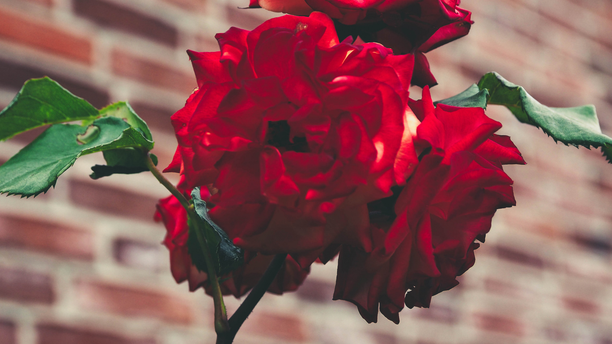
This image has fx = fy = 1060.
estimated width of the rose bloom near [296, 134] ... 8.8 cm
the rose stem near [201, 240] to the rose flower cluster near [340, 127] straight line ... 8.0 cm
